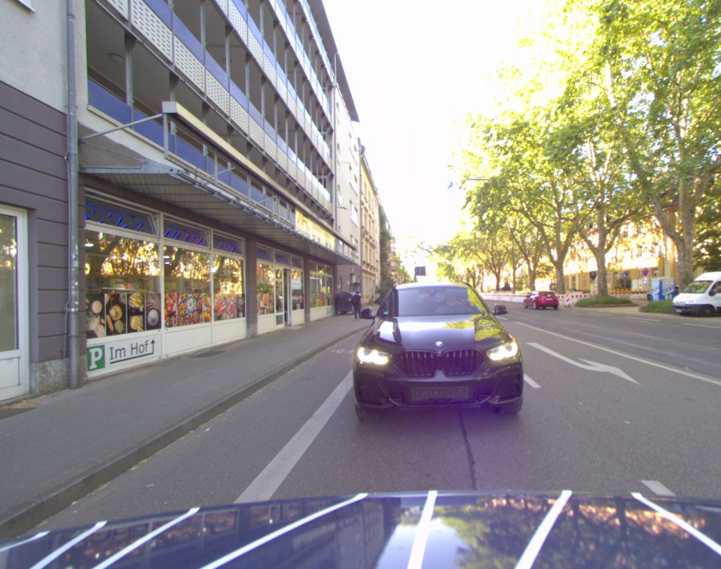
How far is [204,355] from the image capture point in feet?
33.3

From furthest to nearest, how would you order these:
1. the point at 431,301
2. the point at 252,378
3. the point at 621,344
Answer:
1. the point at 621,344
2. the point at 252,378
3. the point at 431,301

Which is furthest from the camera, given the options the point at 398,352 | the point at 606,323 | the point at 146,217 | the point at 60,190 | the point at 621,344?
the point at 606,323

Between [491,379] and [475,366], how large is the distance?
31 cm

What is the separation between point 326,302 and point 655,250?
3999 centimetres

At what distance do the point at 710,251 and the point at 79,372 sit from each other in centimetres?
3746

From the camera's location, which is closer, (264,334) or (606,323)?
(264,334)

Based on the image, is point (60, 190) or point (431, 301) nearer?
point (431, 301)

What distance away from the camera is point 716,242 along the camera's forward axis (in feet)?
91.0

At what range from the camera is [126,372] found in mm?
7852

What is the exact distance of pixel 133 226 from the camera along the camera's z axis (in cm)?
970

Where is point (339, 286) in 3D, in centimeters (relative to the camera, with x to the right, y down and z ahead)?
(-95, 14, 2581)

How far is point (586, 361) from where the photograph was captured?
793 cm

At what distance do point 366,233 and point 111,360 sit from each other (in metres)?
33.5

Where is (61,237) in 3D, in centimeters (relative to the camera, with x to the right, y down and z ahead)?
(-398, -64, 642)

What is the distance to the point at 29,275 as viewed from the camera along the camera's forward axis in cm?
605

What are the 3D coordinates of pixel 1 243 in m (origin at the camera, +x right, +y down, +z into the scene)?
(-4.31, -0.50, 5.90)

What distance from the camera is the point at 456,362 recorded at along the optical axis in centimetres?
388

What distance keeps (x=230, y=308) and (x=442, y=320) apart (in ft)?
23.6

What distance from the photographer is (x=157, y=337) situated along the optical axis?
8705mm

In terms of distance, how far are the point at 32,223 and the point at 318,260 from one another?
50.1 feet

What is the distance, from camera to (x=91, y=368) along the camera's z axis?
23.3 feet

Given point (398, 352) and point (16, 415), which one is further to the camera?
point (16, 415)
